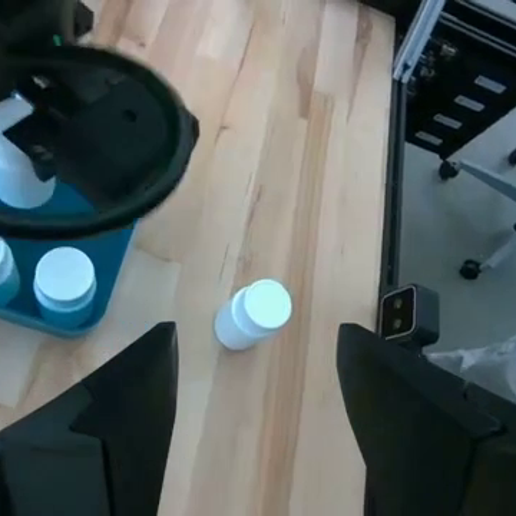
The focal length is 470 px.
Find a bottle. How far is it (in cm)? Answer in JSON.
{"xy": [252, 316], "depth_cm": 32.0}
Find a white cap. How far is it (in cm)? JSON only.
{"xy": [65, 271], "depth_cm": 28.7}
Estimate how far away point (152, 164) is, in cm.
18.6
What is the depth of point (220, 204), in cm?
42.6
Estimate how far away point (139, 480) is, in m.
0.073
